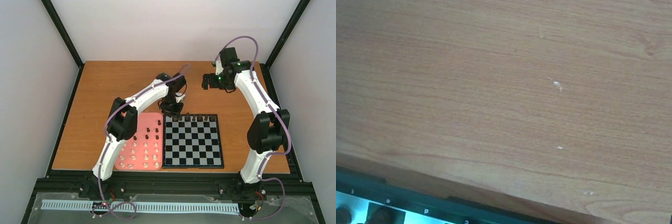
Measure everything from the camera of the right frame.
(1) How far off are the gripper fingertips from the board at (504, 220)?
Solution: 170 mm
